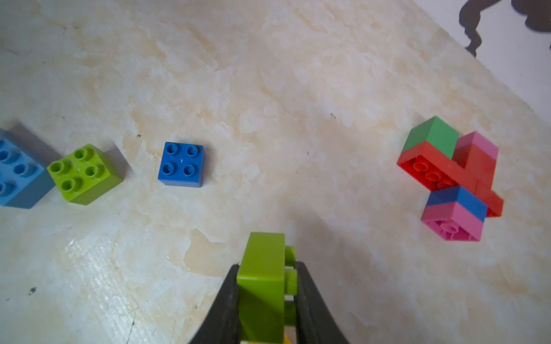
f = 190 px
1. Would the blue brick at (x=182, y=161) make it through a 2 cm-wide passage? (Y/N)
N
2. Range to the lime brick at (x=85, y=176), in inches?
5.8 in
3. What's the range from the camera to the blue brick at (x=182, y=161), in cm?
16.3 cm
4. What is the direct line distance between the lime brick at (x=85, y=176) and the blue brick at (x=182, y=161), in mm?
71 mm
